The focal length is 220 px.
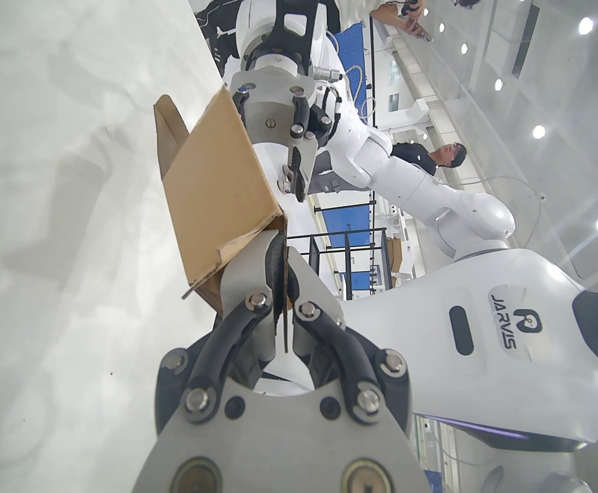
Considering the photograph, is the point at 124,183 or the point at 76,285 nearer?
the point at 76,285

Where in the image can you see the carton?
[214, 196]

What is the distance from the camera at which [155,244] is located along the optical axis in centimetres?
29.9

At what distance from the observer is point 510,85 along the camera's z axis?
10.232ft

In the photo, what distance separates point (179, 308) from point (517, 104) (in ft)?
16.952

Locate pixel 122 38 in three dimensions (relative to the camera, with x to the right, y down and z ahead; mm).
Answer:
(-205, -265, 253)

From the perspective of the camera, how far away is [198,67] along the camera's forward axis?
0.406 m

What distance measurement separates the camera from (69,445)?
17.6cm

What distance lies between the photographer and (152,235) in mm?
295

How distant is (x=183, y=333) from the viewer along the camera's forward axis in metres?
0.337

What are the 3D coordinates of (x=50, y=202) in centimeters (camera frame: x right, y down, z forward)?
(-21.1, -4.2, 18.6)

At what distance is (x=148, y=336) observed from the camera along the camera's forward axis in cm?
27.8

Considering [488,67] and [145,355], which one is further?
[488,67]

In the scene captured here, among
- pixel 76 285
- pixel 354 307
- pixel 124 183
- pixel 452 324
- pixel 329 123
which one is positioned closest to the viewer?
pixel 329 123

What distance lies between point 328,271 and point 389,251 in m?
2.011

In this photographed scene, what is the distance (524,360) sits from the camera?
0.247 metres

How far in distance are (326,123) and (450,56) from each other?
21.878 feet

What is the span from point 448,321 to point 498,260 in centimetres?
13.0
